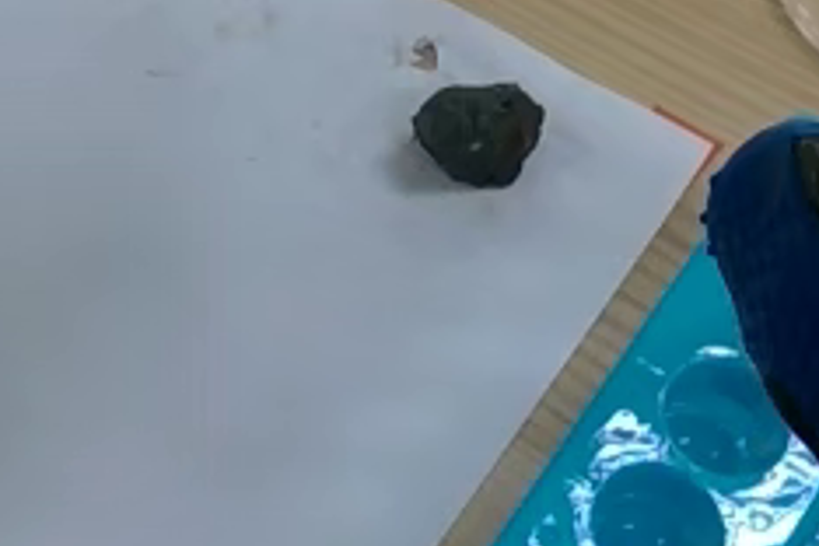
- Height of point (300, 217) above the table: 0 millimetres.
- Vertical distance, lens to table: 280 millimetres.
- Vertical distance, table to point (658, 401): 17 millimetres.
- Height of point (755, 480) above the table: 23 millimetres.
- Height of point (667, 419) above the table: 17 millimetres.
